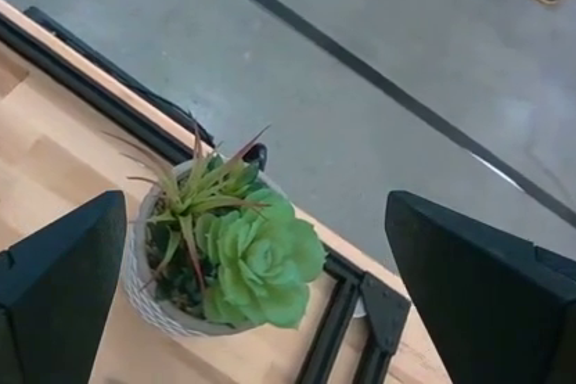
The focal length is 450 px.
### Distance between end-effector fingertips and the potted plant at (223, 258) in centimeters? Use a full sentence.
Measured from the fingertips, the potted plant at (223, 258) is 20.0 centimetres away.

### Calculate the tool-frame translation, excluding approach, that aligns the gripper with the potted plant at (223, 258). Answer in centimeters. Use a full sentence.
Aligning the claw with the potted plant at (223, 258) in the tool frame takes 1.2 centimetres to the left and 12.7 centimetres down.

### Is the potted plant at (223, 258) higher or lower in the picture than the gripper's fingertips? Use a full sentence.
In the picture, the potted plant at (223, 258) appears lower than the gripper's fingertips.

